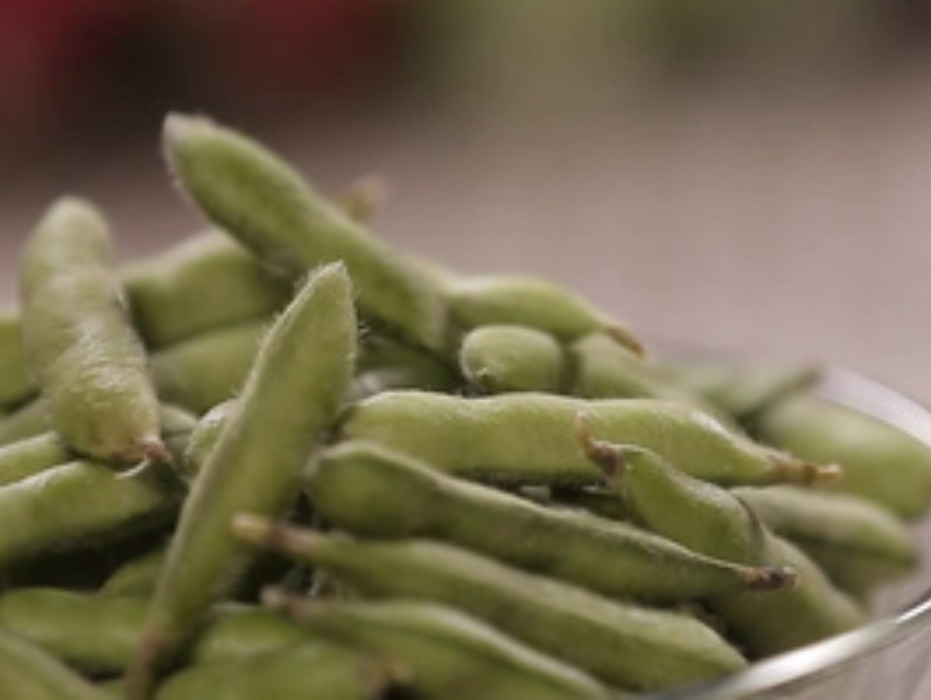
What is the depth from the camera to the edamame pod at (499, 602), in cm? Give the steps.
Edge pixels: (237, 528), (735, 673)
True span across the line of sight ≈ 5.6 cm
Span in pixels = √((735 − 237)² + (673 − 528)²) = 519 px
Focal length ≈ 4400 px
Distance from the camera = focal length × true span ÷ span in pixels = 4400 × 5.6 ÷ 519 = 47.5 cm
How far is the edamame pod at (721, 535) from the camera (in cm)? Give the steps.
Edge pixels: (588, 420), (812, 642)
True span across the line of sight ≈ 3.6 cm
Span in pixels = √((812 − 588)² + (642 − 420)²) = 315 px
Distance from the camera = focal length × true span ÷ span in pixels = 4400 × 3.6 ÷ 315 = 50.3 cm
